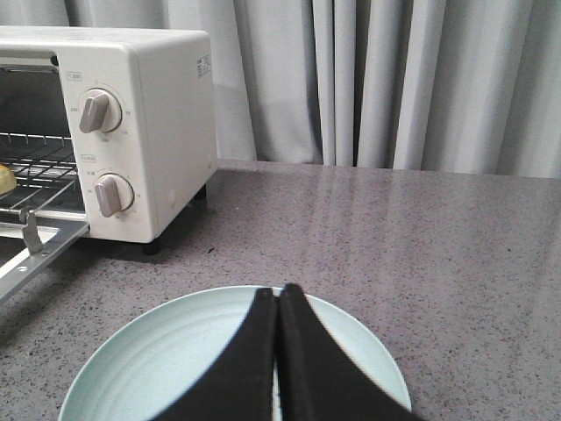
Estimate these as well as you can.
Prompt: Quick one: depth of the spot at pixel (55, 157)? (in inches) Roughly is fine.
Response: 22

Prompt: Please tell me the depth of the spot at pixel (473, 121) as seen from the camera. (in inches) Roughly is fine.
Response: 26

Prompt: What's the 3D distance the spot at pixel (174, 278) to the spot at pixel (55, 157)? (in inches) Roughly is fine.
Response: 11

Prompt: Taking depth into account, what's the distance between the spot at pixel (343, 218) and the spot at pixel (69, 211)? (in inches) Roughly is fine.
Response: 12

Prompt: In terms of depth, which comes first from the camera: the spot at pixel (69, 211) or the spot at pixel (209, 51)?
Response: spot at pixel (69, 211)

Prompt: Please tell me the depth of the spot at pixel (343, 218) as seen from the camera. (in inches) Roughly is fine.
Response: 20

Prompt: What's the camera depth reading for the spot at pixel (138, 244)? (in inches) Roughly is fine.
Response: 18

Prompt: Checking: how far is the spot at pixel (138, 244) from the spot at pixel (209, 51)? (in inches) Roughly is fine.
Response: 9

